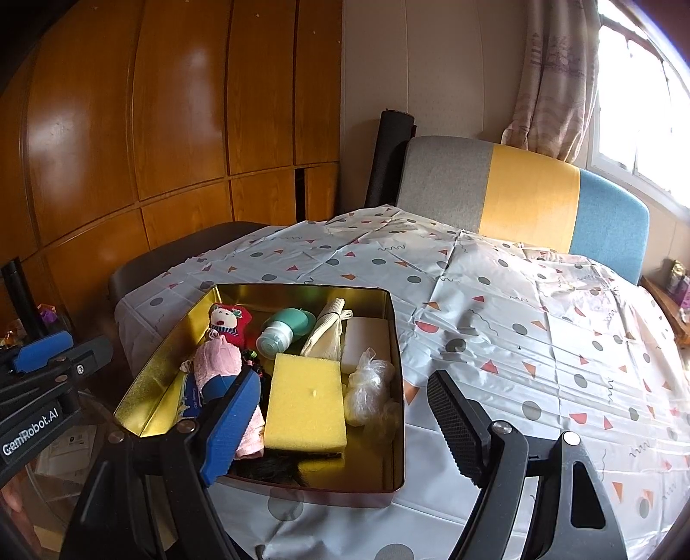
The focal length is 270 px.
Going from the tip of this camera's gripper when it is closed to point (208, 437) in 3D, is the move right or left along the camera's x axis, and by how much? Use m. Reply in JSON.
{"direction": "left", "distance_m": 0.043}

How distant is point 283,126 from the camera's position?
1017 millimetres

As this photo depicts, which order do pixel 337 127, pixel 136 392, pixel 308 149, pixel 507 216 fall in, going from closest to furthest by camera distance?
pixel 136 392 < pixel 507 216 < pixel 308 149 < pixel 337 127

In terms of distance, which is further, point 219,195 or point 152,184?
point 219,195

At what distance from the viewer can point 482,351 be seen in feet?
1.089

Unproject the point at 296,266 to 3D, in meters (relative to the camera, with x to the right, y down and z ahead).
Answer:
(-0.099, -0.073, 0.553)

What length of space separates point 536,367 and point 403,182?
95.5cm

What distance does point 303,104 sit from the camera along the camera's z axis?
104.4 cm

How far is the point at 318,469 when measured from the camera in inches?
8.01

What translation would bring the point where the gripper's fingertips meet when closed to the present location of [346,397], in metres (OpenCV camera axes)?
(0.002, 0.054, 0.111)

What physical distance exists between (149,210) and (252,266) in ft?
1.732

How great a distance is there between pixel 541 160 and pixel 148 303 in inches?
51.27

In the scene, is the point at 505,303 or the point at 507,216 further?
the point at 507,216

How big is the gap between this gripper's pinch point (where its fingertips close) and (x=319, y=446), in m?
0.108

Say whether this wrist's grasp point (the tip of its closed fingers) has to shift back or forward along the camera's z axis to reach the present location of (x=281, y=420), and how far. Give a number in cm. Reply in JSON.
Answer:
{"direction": "forward", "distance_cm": 7.4}

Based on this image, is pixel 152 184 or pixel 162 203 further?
pixel 162 203

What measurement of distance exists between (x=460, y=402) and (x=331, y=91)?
1.622 m

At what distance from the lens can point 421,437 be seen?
0.759 feet

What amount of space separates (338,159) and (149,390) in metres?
1.539

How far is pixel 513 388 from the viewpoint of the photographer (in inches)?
10.86

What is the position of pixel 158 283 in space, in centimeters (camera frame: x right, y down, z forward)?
(-42.9, -4.2, 50.7)

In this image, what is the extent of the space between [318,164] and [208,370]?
1.343 m

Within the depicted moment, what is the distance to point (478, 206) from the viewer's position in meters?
0.883

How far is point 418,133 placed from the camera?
43.89 inches

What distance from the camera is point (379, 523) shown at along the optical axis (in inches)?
6.25

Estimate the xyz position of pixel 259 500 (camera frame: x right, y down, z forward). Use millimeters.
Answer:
(-73, 174, 175)

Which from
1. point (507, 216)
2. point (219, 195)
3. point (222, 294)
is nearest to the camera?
point (222, 294)
